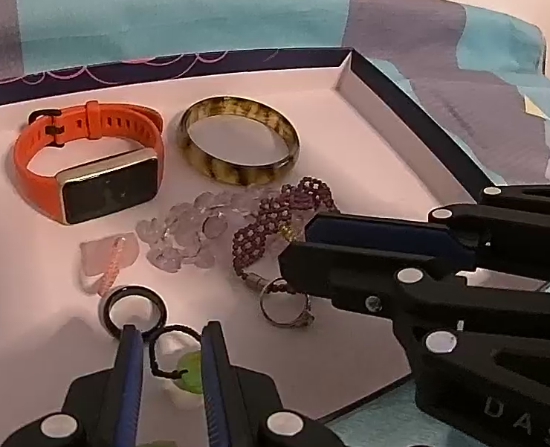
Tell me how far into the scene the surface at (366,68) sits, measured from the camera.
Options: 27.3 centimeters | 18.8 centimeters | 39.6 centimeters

27.3 centimeters

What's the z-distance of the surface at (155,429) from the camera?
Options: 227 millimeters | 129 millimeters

129 millimeters

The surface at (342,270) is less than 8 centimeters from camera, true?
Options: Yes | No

No

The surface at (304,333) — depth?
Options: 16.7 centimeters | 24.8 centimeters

16.7 centimeters

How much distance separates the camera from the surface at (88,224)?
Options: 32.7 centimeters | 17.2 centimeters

17.2 centimeters

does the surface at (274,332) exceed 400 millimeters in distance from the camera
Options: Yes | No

No

